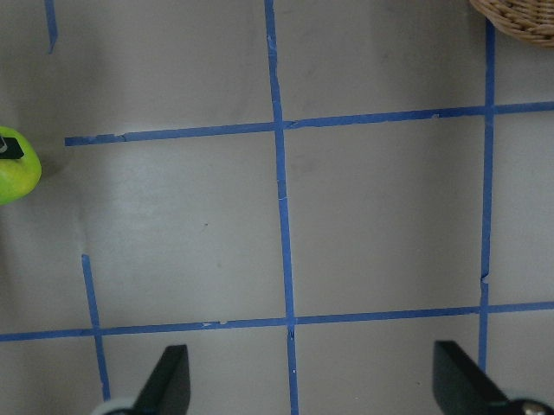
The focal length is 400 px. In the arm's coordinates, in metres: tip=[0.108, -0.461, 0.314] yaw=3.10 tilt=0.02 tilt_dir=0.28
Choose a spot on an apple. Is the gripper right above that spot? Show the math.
Apple: pixel (20, 175)
Going straight down, the gripper lands at: (293, 225)
Gap right in the image ≈ -0.278 m
Gap up in the image ≈ 0.068 m
Image right, in the arm's axes = (cos(yaw), sin(yaw)) = (cos(3.10), sin(3.10)) = (-0.999, 0.042)
Image up, in the arm's axes = (-sin(yaw), cos(yaw)) = (-0.042, -0.999)
Move = gap right · image right + gap up · image up = -0.278 · (-0.999, 0.042) + 0.068 · (-0.042, -0.999) = (0.275, -0.080) m
New position = tip + move = (0.108, -0.461) + (0.275, -0.080) = (0.383, -0.541) m
Length of the move = √(0.275² + (-0.080)²) = 0.286 m
Lined up (within 0.02 m)? 0.286 ≥ 0.02, so no
